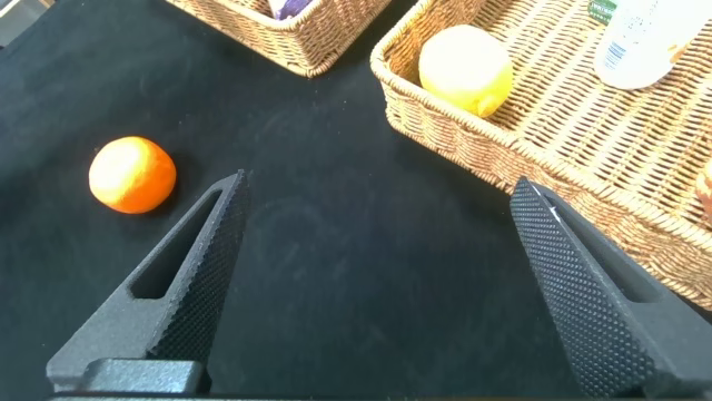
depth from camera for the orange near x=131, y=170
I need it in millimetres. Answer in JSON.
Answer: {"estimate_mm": 331}
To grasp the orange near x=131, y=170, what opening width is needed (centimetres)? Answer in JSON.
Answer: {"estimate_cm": 7.4}
